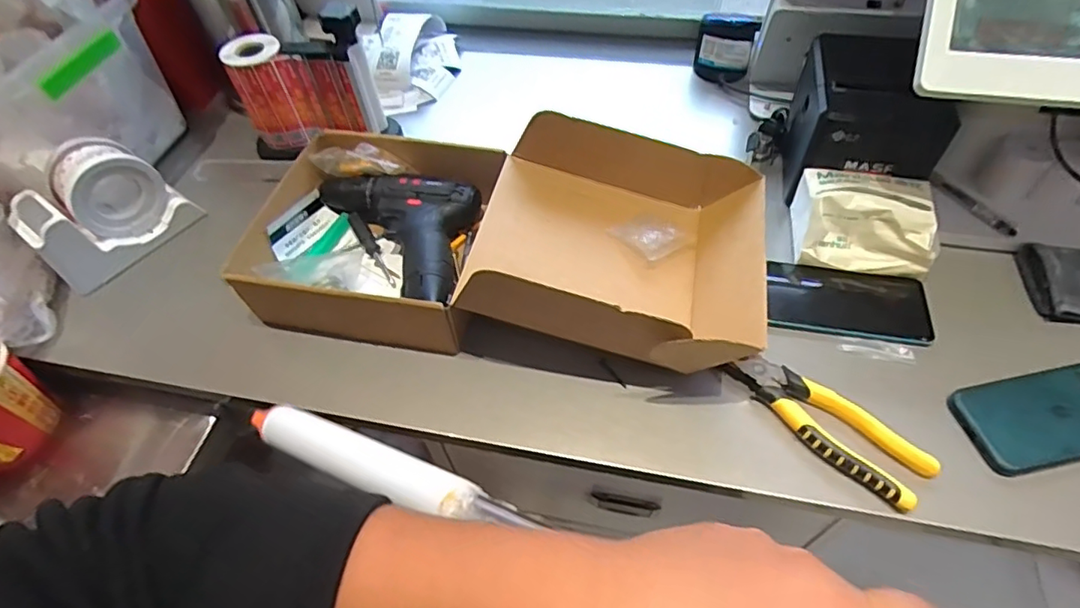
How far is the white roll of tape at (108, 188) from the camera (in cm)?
61.4
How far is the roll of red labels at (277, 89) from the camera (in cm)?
68.0
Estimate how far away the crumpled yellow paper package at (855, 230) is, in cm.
56.7
